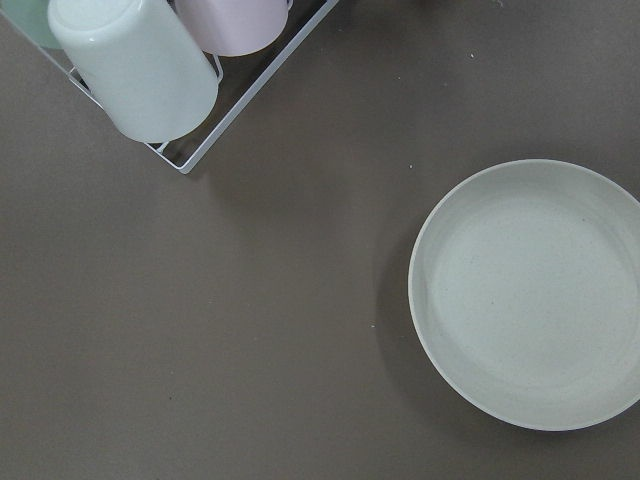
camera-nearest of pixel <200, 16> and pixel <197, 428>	Pixel <200, 16>.
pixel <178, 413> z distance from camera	36.2 centimetres.
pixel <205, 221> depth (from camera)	38.3 centimetres.
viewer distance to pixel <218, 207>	38.4 centimetres.
